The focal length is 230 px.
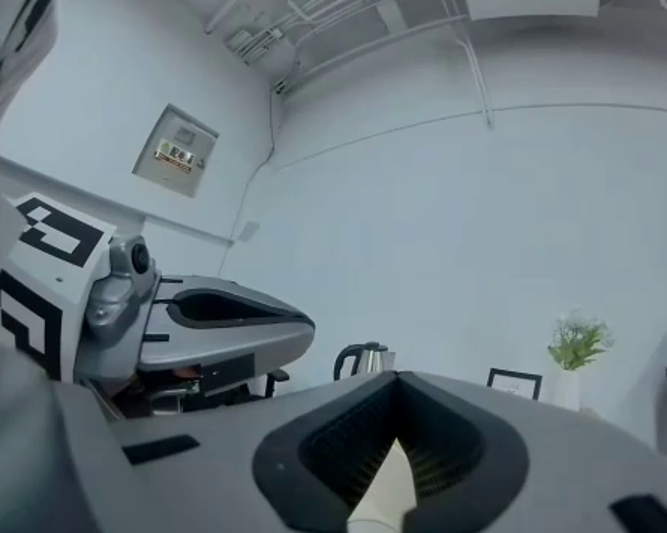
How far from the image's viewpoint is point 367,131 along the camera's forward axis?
131.2cm

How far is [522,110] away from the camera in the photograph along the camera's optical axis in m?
0.744

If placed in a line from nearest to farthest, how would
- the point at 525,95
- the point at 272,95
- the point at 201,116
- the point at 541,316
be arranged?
the point at 541,316
the point at 525,95
the point at 201,116
the point at 272,95

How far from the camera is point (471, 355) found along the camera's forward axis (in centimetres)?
75.1

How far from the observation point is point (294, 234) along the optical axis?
4.907 ft

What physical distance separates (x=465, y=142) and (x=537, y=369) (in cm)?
109.4

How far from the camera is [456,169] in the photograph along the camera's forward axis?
0.926 meters

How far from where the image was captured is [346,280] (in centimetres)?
117.6

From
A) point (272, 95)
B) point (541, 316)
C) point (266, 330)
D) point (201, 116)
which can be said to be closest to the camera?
point (266, 330)

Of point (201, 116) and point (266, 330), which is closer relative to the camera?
point (266, 330)

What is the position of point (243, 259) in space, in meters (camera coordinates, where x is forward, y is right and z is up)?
(1.795, -0.707, 0.052)

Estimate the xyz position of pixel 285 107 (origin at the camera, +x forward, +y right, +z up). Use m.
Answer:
(2.046, -0.549, 1.577)

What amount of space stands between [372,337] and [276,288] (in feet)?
2.448

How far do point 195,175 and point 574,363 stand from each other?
2164mm

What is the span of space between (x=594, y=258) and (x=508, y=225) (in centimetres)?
38.1

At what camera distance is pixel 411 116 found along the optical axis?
114.1cm

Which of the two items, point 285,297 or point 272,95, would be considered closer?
point 285,297

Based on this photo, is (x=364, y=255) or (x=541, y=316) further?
(x=364, y=255)

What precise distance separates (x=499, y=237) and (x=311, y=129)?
1600 mm

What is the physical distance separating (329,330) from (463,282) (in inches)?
28.37

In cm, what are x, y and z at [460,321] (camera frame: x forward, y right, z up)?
(80.5, 50.8, -22.9)

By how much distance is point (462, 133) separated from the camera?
3.060 feet

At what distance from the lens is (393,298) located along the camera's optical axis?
100.3 cm
